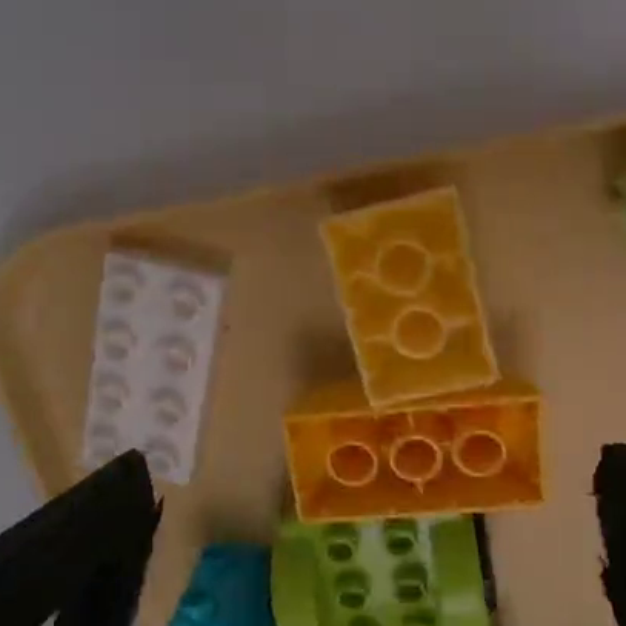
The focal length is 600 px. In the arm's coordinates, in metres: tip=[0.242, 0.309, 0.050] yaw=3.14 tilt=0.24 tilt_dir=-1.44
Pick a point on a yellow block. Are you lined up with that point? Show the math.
Yellow block: pixel (411, 302)
Where the gripper would land: (383, 360)
Error right in the picture ≈ 0.007 m
Error up in the picture ≈ 0.014 m
Picture right, in the arm's axes = (cos(yaw), sin(yaw)) = (cos(3.14), sin(3.14)) = (-1.000, 0.002)
Picture up, in the arm's axes = (-sin(yaw), cos(yaw)) = (-0.002, -1.000)
Move = error right × picture right + error up × picture up = 0.007 × (-1.000, 0.002) + 0.014 × (-0.002, -1.000) = (-0.007, -0.014) m
Target = tip + move = (0.242, 0.309) + (-0.007, -0.014) = (0.235, 0.295) m
Distance to move = √((-0.007)² + (-0.014)²) = 0.016 m
Lined up (within 0.02 m)? 0.016 < 0.02, so yes
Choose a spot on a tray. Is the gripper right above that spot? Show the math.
Tray: pixel (569, 320)
Where the gripper would land: (383, 360)
Error right in the picture ≈ 0.051 m
Error up in the picture ≈ 0.002 m
Picture right, in the arm's axes = (cos(yaw), sin(yaw)) = (cos(3.14), sin(3.14)) = (-1.000, 0.002)
Picture up, in the arm's axes = (-sin(yaw), cos(yaw)) = (-0.002, -1.000)
Move = error right × picture right + error up × picture up = 0.051 × (-1.000, 0.002) + 0.002 × (-0.002, -1.000) = (-0.051, -0.002) m
Target = tip + move = (0.242, 0.309) + (-0.051, -0.002) = (0.191, 0.307) m
Distance to move = √((-0.051)² + (-0.002)²) = 0.051 m
Lined up (within 0.02 m)? 0.051 ≥ 0.02, so no
